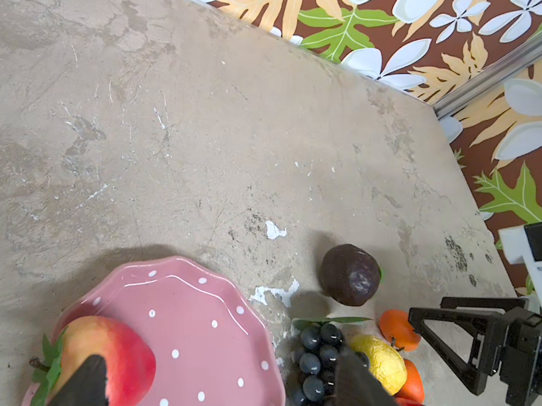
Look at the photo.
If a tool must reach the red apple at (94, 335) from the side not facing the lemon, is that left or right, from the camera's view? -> Left
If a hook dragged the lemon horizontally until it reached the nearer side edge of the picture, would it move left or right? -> Right
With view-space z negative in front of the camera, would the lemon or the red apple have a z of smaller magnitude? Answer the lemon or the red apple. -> The red apple
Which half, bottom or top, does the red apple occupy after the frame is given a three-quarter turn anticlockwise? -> Top
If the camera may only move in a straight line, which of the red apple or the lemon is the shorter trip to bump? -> The red apple
